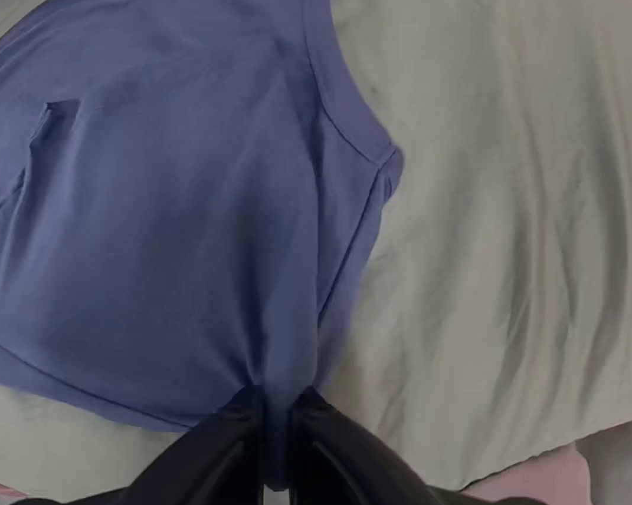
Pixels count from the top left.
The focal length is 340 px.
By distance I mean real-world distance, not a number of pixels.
What is the direct line distance between the spot at <42, 458> and the spot at <350, 450>? -> 150 millimeters.
between the spot at <205, 474> and the spot at <64, 32> which is further from camera -> The spot at <64, 32>.
Depth of the spot at <59, 88> minus depth of the spot at <42, 458>? -> 76 millimeters.
Give me the range from the camera to the spot at <350, 450>. -> 70 millimeters.
Can you tell if the spot at <510, 211> is more than 91 millimeters away from the camera? Reply YES or NO. -> YES.
depth of the spot at <26, 449> -> 104 millimeters.
